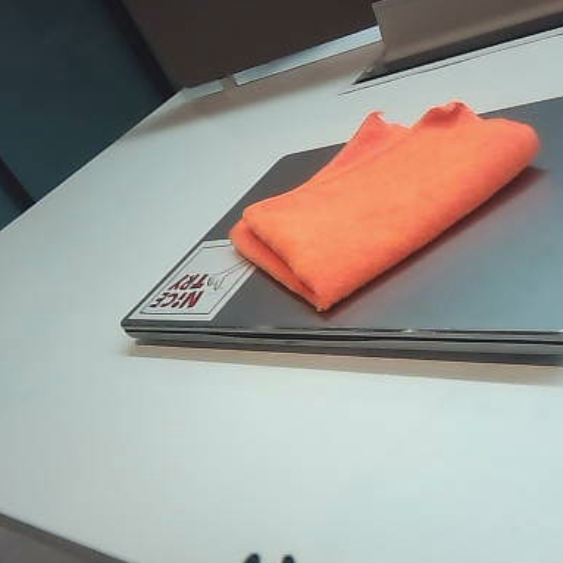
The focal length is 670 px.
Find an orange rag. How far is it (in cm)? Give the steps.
Position in the image: (385, 200)
Edges: (270, 277), (481, 117)
Size in pixels = sqrt((481 - 270)**2 + (277 - 117)**2) = 265 px
Real size ~ 16.5 cm
Depth = focal length * real size / size in pixels = 670 * 16.5 / 265 = 41.7 cm
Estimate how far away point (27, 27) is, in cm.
302.0
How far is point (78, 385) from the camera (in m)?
0.469
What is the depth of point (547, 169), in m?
0.376
